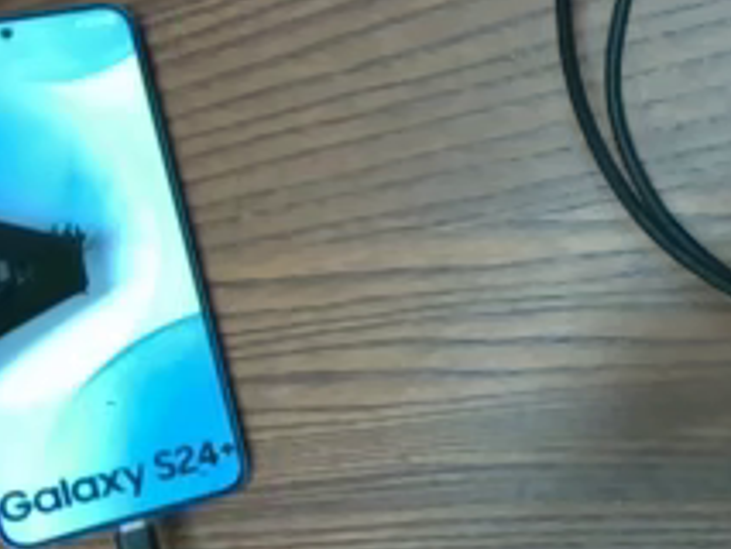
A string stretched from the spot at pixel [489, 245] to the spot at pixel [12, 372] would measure 15 cm.
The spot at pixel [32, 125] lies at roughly 37 cm from the camera.
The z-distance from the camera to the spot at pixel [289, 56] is 36 cm.
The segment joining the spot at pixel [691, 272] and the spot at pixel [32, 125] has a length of 21 cm.
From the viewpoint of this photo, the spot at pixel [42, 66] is 37 cm away.
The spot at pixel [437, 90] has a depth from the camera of 34 cm.
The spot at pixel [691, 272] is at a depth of 32 cm.
